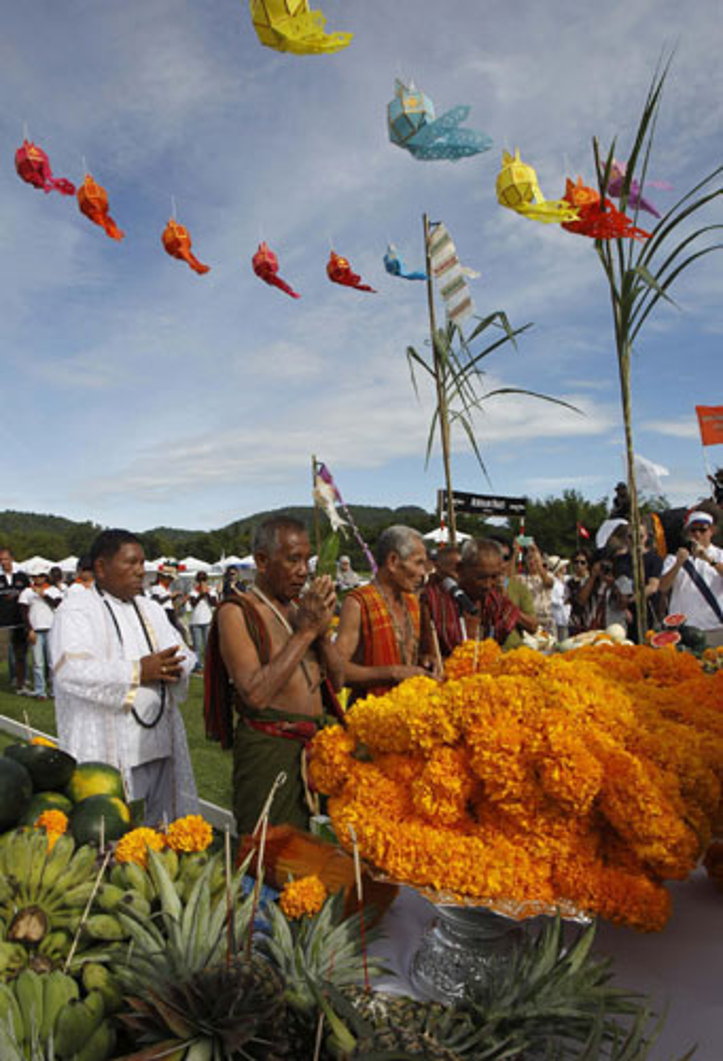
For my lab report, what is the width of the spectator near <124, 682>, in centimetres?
45.3 cm
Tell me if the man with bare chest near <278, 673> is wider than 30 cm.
yes
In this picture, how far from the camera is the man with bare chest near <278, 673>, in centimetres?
234.0 cm
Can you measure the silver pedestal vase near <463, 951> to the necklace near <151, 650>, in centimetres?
171.6 cm
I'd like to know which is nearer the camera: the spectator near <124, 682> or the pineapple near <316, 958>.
the pineapple
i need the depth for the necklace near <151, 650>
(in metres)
2.943 m
